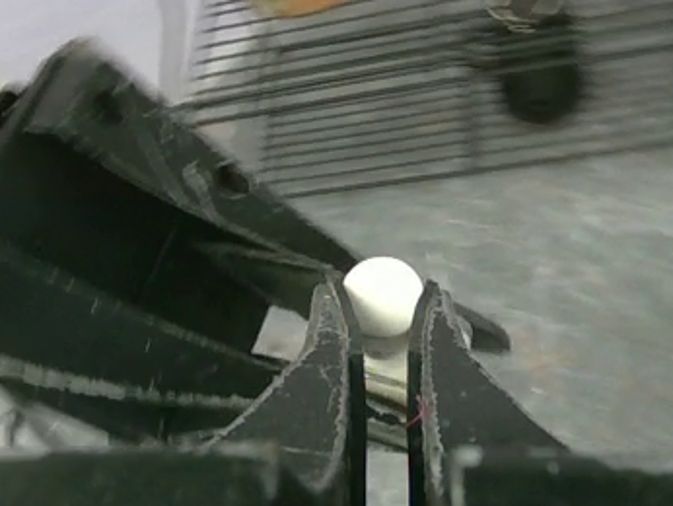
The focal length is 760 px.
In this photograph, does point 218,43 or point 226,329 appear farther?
point 218,43

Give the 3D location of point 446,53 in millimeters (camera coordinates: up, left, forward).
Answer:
(203, -112, 757)

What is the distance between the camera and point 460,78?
28.55 inches

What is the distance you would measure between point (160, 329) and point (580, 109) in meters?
0.583

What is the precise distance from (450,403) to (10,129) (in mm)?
121

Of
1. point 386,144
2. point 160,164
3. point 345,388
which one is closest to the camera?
point 345,388

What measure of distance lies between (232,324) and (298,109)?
60.0cm

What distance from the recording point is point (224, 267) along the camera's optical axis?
0.694 ft

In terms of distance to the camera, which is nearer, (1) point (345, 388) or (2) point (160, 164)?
(1) point (345, 388)

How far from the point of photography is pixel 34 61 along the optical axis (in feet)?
2.548

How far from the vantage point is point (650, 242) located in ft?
1.963

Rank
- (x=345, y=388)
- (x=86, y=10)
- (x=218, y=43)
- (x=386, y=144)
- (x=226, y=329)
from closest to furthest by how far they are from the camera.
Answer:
(x=345, y=388) < (x=226, y=329) < (x=386, y=144) < (x=86, y=10) < (x=218, y=43)

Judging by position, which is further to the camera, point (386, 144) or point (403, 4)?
point (403, 4)

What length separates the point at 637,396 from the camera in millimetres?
552

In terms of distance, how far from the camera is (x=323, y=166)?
0.750 m

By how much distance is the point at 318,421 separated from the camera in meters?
0.086

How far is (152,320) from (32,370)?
0.087 feet

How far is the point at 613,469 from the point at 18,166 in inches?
6.14

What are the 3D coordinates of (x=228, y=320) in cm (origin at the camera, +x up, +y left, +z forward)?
(-1.8, 3.0, 21.7)

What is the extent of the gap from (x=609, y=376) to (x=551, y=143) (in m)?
0.218

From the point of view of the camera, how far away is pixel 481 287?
63.4cm

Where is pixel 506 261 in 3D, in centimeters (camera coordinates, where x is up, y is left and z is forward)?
(-0.7, -14.4, 63.6)

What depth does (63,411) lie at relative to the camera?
169 millimetres
